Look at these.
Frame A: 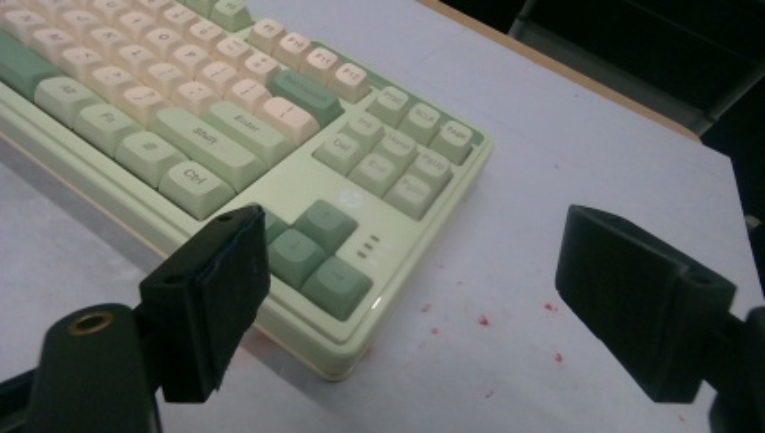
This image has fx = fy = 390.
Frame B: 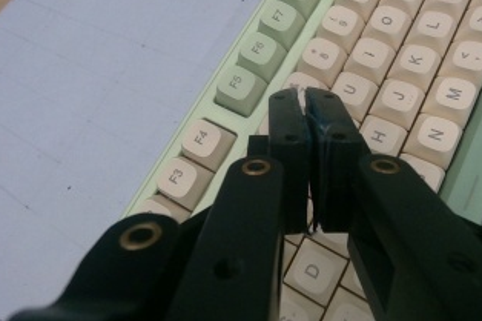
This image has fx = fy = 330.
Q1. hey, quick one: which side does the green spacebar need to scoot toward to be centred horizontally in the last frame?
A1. left

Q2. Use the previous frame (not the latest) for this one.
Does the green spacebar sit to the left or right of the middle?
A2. left

